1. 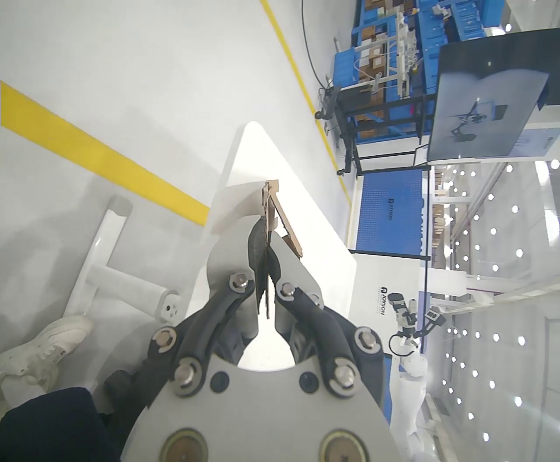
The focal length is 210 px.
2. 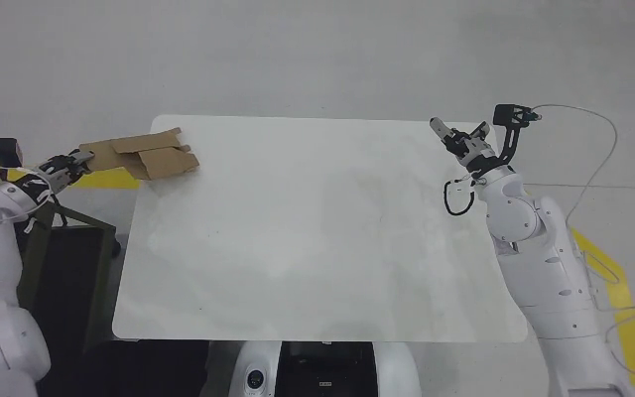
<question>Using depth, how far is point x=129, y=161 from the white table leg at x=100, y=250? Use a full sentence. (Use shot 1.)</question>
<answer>A straight line from point x=129, y=161 to the white table leg at x=100, y=250 would be 31.3 centimetres long.</answer>
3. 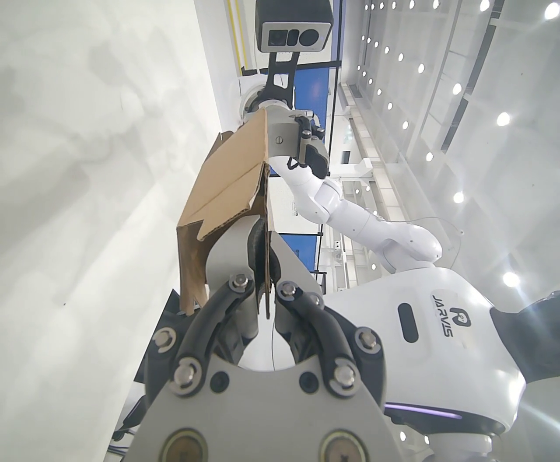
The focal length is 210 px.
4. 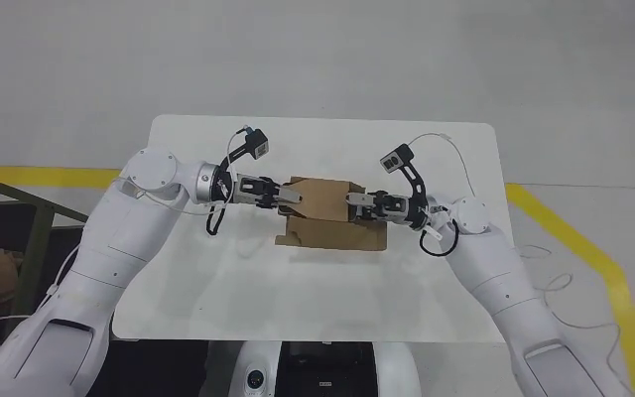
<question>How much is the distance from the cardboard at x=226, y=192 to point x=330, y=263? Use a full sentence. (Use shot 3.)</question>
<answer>The estimated distance from point x=330, y=263 to the cardboard at x=226, y=192 is 559.4 centimetres.</answer>
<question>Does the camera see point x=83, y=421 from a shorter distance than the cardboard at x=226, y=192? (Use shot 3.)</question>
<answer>no</answer>
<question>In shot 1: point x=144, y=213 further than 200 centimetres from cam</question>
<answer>no</answer>
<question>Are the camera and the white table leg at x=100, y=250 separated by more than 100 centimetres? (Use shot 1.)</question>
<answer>no</answer>
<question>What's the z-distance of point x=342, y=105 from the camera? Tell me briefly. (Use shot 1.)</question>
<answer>Point x=342, y=105 sits 217.0 centimetres from the camera.</answer>
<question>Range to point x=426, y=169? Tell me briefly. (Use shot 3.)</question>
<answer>The camera is separated from point x=426, y=169 by 448.3 centimetres.</answer>
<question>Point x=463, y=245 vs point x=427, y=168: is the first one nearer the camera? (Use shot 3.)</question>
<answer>yes</answer>
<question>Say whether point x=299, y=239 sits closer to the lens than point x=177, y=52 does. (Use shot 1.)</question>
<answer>yes</answer>
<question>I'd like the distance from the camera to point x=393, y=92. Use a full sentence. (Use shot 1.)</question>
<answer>From the look of it, point x=393, y=92 is 230.6 centimetres from the camera.</answer>
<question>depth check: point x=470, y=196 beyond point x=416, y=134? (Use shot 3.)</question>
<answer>no</answer>
